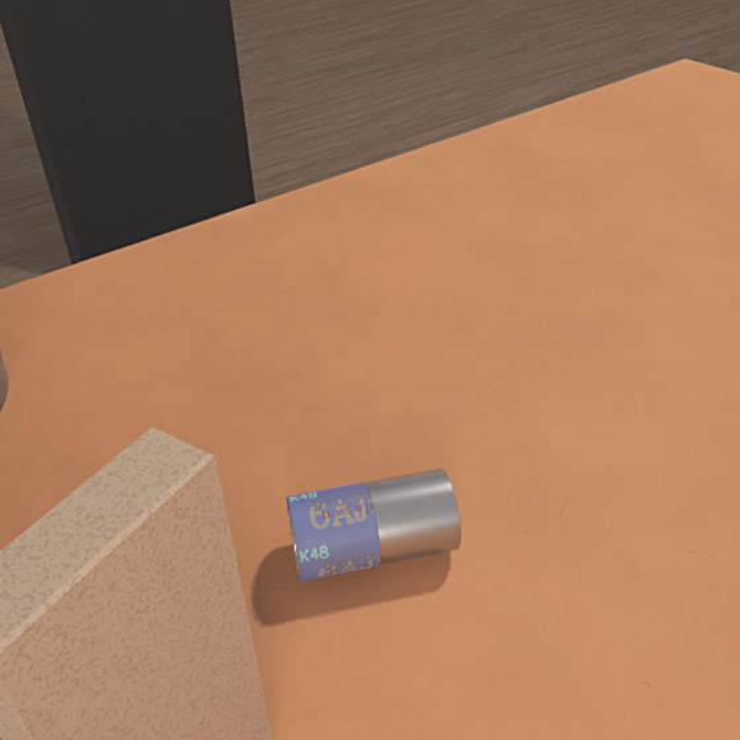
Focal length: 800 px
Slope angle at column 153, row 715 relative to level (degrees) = 90°
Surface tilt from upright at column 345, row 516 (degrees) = 66°
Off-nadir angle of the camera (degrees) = 52°
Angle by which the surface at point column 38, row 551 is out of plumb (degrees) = 90°
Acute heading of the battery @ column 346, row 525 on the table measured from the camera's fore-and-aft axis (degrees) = 79°
